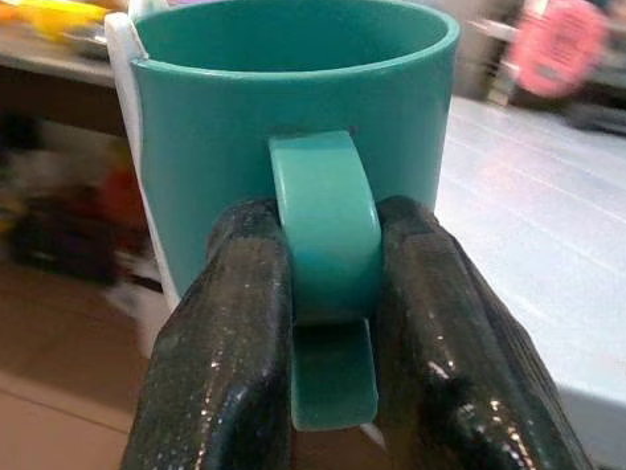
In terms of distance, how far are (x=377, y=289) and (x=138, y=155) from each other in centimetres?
6.9

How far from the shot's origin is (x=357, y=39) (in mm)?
156

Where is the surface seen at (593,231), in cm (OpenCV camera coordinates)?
(22.7, -0.4, 43.8)

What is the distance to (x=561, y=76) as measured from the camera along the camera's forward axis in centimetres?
82.5

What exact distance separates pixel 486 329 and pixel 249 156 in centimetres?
5.2

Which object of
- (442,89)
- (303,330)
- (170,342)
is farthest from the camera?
(442,89)

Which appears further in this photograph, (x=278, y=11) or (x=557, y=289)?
(x=557, y=289)

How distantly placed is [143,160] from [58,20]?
0.846 meters

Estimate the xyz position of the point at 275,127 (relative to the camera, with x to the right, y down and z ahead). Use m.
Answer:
(-0.006, -0.019, 0.091)

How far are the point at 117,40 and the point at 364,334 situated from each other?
78 millimetres

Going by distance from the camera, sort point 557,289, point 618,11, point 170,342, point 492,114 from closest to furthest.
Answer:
point 170,342 → point 557,289 → point 492,114 → point 618,11

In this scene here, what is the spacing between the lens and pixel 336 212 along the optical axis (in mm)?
80

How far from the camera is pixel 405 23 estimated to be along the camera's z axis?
145 millimetres

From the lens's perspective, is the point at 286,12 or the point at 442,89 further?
the point at 286,12

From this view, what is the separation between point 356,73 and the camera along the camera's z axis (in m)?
0.090

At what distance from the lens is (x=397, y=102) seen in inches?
3.83

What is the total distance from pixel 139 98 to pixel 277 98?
0.034m

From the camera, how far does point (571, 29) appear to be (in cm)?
80.2

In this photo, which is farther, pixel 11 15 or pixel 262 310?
pixel 11 15

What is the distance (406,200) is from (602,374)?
0.220 m

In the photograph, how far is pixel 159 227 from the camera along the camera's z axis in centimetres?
12.9

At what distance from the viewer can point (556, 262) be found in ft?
1.218

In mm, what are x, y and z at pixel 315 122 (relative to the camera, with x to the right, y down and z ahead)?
(0, -19, 91)
